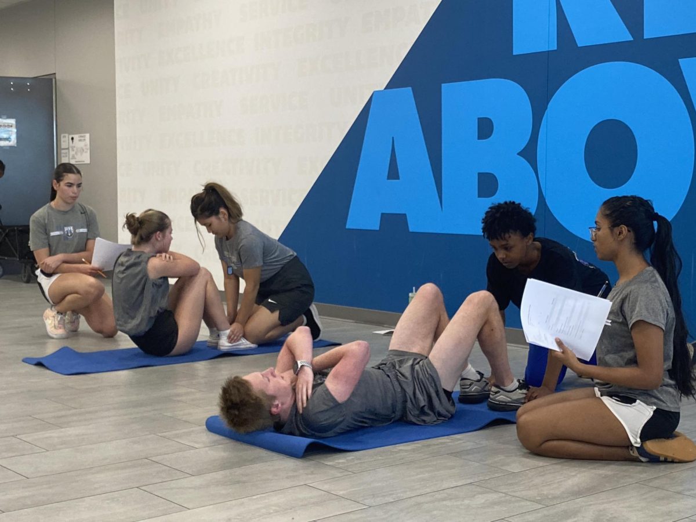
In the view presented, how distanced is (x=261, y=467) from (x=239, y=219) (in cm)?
237

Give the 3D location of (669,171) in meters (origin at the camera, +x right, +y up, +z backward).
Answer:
(1.74, 0.48, -4.85)

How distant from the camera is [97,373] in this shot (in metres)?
4.66

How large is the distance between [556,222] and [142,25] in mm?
4865

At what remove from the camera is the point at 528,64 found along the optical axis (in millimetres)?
5426

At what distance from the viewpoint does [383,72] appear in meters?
6.27

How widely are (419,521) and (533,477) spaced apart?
57 cm

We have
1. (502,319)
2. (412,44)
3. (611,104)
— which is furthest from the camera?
(412,44)

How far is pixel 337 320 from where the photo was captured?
21.8ft

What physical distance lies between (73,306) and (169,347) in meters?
1.03

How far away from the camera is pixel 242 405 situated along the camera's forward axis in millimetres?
3051

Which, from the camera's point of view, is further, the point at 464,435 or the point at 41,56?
the point at 41,56

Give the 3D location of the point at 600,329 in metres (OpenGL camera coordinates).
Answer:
(0.80, -0.22, -2.82)

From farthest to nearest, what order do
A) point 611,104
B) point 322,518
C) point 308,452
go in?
point 611,104
point 308,452
point 322,518

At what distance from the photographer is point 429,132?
19.7 ft

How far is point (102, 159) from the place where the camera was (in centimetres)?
955

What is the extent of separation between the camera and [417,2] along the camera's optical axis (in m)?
6.01

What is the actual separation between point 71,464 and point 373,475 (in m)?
1.04

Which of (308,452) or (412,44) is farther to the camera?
(412,44)

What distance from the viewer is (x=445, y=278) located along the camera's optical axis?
5938 millimetres

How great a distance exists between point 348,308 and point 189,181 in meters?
2.19

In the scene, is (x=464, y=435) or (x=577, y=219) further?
(x=577, y=219)

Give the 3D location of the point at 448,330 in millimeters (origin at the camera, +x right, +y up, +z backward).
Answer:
(396, -274, -3539)
